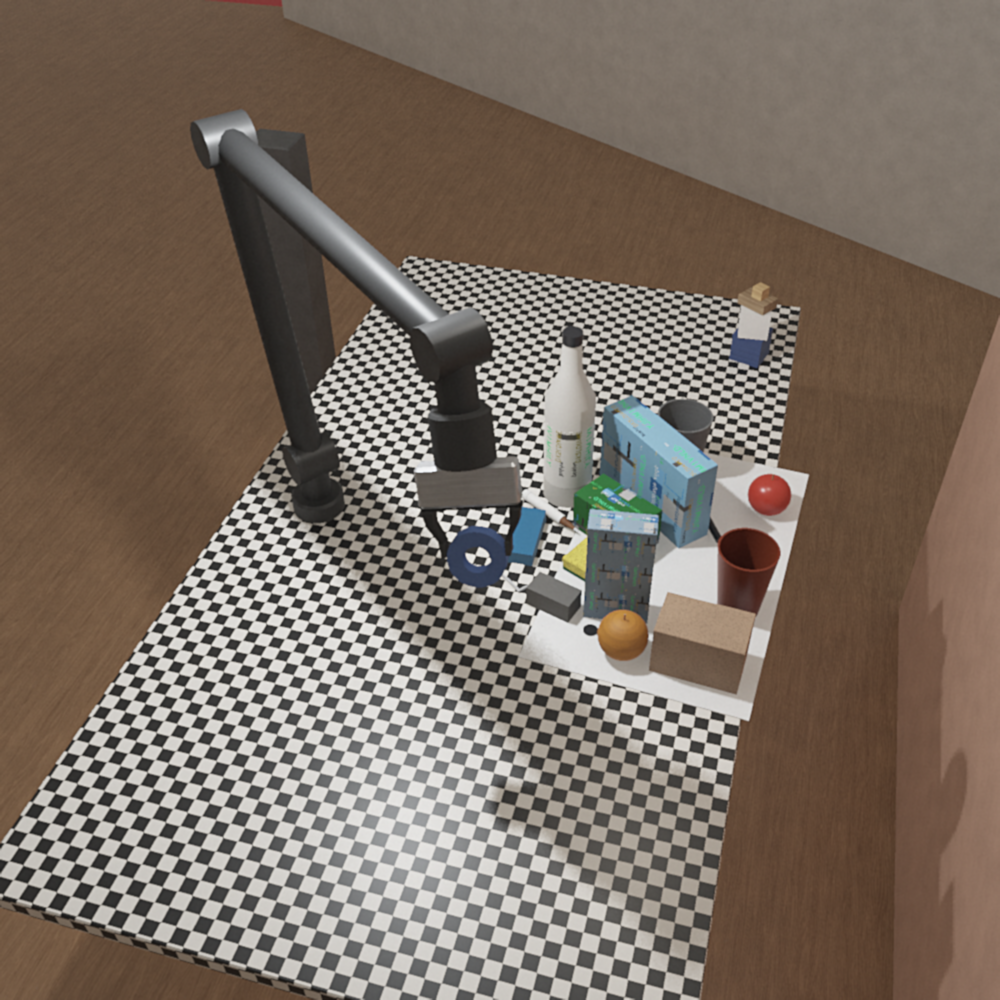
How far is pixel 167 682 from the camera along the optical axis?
144.9cm

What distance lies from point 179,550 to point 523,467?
52.02 inches

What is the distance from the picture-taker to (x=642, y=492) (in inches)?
65.01

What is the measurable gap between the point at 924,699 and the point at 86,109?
4.451 meters

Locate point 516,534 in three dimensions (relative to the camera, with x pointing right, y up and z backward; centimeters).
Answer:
(2.5, -5.2, -162.0)

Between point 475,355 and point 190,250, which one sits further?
point 190,250

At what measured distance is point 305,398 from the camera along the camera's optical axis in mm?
1572

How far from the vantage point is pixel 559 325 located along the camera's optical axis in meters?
2.084

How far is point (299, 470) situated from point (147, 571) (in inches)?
50.06

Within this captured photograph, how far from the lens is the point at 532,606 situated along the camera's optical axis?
5.046 ft

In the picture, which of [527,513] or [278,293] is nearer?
[278,293]

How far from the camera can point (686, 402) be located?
5.611 ft

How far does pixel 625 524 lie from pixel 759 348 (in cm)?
68.2

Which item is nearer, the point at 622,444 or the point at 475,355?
the point at 475,355

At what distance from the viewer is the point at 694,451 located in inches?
61.88

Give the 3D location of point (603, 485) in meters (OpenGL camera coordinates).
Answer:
(0.156, 0.022, -1.628)

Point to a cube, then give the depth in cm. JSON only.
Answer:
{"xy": [753, 324], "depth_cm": 192.0}

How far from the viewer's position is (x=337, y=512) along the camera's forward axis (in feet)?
5.506
